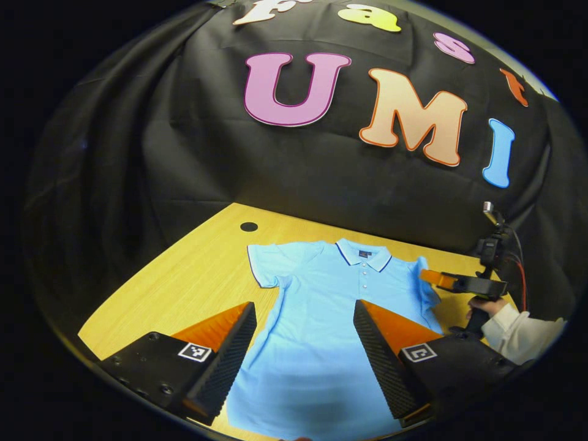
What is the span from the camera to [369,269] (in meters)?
0.459

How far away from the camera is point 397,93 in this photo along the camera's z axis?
377 millimetres

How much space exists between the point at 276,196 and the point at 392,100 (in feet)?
1.626

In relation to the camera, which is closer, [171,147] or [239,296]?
[239,296]

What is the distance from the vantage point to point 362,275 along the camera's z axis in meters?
0.433

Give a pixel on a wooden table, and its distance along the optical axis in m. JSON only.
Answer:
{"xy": [191, 275], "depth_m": 0.348}

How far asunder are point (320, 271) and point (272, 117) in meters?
0.494

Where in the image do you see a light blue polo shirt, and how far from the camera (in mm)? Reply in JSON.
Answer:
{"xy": [320, 318], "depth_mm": 301}

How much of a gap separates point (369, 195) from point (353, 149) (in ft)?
0.542

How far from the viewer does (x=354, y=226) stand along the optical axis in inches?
24.58

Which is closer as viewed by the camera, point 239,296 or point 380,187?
point 239,296

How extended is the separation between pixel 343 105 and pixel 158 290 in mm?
663

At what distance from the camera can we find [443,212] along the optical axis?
0.503 meters

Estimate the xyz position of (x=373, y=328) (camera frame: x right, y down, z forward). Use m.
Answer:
(0.048, 0.077, 0.098)

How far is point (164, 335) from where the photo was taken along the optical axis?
0.226 feet

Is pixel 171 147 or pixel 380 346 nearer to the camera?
pixel 380 346

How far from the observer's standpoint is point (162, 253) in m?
0.381

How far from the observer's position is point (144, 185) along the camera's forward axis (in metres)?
0.616

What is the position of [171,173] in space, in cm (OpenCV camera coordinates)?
(-46.2, -20.0, 61.2)
